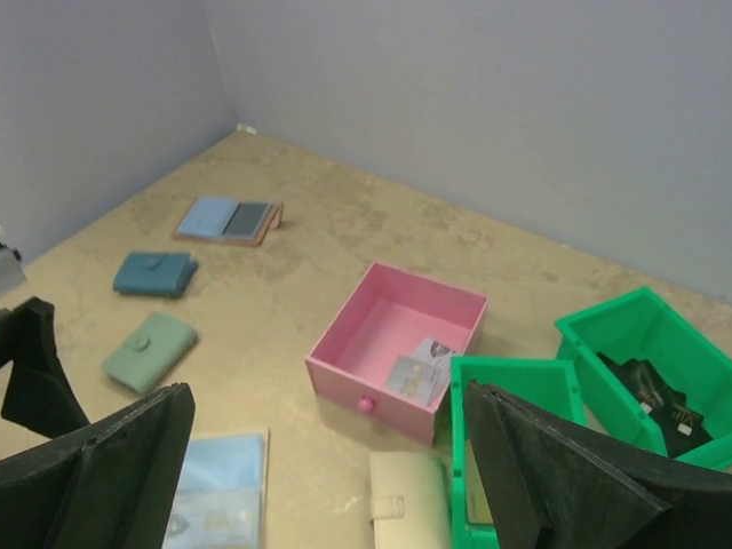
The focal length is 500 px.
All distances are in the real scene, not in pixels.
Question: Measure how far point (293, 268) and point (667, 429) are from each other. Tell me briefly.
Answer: About 50.2 cm apart.

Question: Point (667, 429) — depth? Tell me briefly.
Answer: Close to 52.4 cm.

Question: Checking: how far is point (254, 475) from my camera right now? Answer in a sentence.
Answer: It's roughly 51.5 cm from the lens.

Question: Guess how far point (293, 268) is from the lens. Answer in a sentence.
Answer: The camera is 74.3 cm from point (293, 268).

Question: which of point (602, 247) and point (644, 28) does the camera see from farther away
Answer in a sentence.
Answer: Point (602, 247) is deeper.

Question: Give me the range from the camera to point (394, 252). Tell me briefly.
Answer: Somewhere near 75.1 cm.

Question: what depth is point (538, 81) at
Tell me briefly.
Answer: Depth: 62.1 cm.

